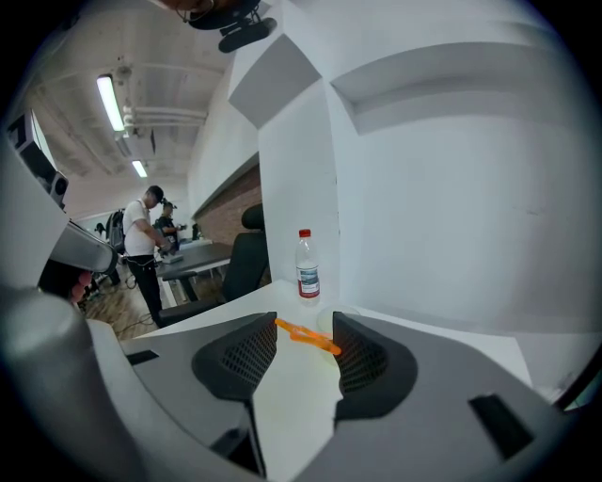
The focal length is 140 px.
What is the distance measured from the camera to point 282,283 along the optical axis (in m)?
0.54

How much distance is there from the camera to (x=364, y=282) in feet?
1.67

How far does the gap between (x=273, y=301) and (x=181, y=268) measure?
3.170ft

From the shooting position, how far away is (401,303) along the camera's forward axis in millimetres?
420

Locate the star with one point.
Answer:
(308, 334)

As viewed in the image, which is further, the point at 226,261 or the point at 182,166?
the point at 182,166

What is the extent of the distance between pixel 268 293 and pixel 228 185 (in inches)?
47.43

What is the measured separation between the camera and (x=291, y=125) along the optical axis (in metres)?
0.41

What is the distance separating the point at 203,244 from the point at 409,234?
283.6 centimetres

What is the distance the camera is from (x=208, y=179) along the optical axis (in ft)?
4.84

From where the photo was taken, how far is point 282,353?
23.9cm

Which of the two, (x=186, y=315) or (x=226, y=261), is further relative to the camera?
(x=226, y=261)

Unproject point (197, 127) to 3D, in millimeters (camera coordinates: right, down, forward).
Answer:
(-2064, -2207, 1951)

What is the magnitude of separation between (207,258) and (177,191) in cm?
443.7

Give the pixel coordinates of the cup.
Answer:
(329, 318)

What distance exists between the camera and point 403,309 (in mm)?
412

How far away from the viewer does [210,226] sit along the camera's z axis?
223.9cm

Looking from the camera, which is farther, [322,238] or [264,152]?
[264,152]

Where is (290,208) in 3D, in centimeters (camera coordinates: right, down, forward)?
(-4.4, -11.1, 48.5)
